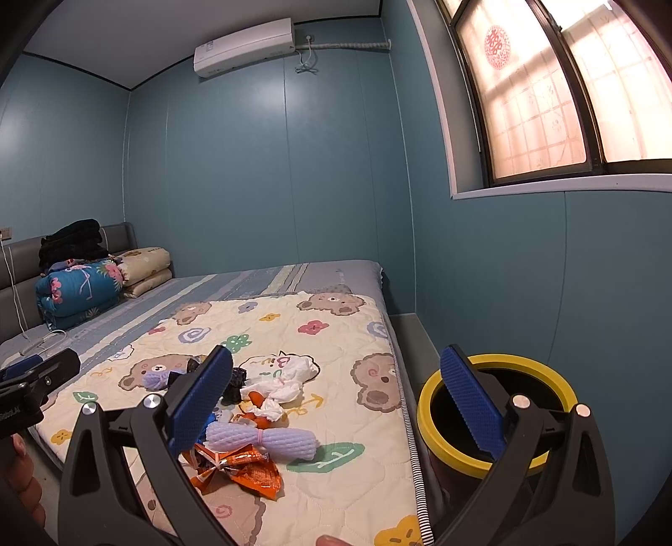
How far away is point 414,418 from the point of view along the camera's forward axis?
0.369 m

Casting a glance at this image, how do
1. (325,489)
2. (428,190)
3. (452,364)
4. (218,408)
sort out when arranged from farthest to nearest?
(428,190), (218,408), (325,489), (452,364)

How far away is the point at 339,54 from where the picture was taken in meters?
1.538

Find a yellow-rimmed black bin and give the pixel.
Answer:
(455,427)

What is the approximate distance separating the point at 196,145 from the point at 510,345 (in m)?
2.436

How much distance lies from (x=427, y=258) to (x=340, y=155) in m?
0.956

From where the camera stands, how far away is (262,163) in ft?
5.870

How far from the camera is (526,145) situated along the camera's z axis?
62.4cm

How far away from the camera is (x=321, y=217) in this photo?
185.6 cm

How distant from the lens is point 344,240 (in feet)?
6.172

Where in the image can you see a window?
[546, 93]

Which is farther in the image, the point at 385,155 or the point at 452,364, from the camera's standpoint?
the point at 385,155

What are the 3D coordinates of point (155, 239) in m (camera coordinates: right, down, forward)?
(-1.718, -0.308, 1.981)

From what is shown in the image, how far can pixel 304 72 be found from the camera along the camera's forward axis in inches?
62.87

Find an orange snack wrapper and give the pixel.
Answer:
(244, 464)

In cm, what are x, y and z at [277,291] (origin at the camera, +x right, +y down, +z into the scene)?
(-31.1, 9.9, 130.4)

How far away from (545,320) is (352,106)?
6.054 feet

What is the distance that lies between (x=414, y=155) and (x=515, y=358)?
146.0cm

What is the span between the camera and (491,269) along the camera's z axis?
28.53 inches

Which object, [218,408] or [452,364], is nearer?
[452,364]
